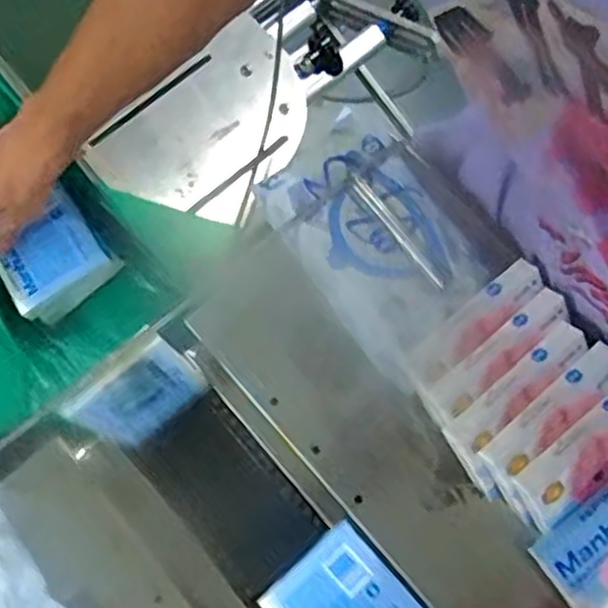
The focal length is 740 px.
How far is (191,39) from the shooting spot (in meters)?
0.504

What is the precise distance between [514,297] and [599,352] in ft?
0.226

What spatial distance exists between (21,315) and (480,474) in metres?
0.403

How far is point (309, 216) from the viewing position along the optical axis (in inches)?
21.52

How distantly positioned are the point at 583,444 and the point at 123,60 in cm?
40.3

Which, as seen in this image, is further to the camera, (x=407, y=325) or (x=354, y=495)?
(x=354, y=495)

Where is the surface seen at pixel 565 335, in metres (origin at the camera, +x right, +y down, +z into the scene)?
(0.181, 0.022, 0.514)

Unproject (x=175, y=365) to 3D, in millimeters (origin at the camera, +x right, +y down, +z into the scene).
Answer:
(-101, 48, 583)

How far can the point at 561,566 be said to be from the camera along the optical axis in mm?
497

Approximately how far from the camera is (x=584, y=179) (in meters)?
0.401

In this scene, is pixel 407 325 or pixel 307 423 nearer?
pixel 407 325

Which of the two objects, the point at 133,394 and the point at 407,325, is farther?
the point at 133,394

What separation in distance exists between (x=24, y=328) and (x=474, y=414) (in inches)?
15.63

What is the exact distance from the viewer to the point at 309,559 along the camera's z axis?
567mm

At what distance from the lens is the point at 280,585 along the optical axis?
56.2cm

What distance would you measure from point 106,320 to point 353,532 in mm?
286

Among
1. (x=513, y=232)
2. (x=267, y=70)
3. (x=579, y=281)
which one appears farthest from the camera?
(x=267, y=70)

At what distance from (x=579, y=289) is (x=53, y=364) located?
0.436 metres

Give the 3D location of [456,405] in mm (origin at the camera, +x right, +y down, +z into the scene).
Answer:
(104, 69, 508)

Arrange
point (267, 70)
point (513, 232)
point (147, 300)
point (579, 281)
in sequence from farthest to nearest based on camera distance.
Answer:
point (267, 70), point (147, 300), point (513, 232), point (579, 281)

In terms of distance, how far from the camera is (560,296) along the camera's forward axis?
1.693 feet

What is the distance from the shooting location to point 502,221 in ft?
1.795

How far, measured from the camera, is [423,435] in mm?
582
